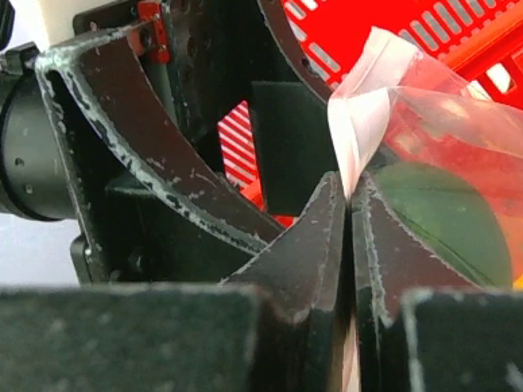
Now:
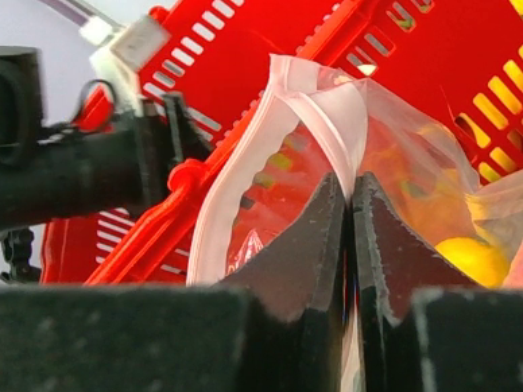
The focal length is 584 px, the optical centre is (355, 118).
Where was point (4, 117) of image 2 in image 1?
moved
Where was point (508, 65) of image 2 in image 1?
out of view
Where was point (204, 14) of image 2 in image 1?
out of view
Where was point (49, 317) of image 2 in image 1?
on the gripper
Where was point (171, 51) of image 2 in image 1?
out of view
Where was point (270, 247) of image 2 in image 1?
on the gripper
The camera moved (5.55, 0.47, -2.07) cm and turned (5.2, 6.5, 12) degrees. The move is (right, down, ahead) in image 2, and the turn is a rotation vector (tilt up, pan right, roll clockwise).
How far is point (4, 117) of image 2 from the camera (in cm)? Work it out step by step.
Match in image 1: it moved, so can't triangulate
Depth ≈ 34.0 cm
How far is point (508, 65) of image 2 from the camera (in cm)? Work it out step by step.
Match in image 1: out of view, so can't triangulate
Depth ≈ 39.4 cm
